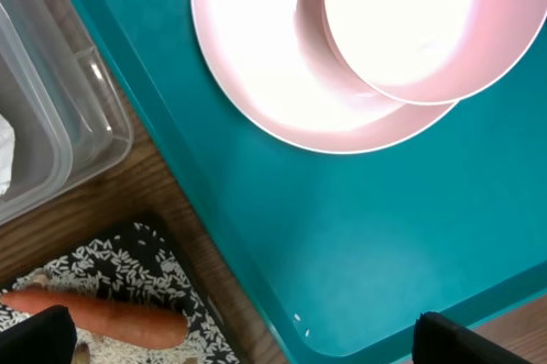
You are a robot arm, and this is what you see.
<question>Can you confirm the orange carrot @ (150, 328) lies to the right of the end effector? Return a boolean.</question>
<answer>False</answer>
<question>Compared with the jaws, is the pale-pink plate @ (296, 91) on the left or the right?</question>
<answer>Easy: right.</answer>
<question>Is the pale-pink plate @ (296, 91) beyond where the jaws end up after a 10 cm advance along their pointing direction? Return a boolean.</question>
<answer>True</answer>
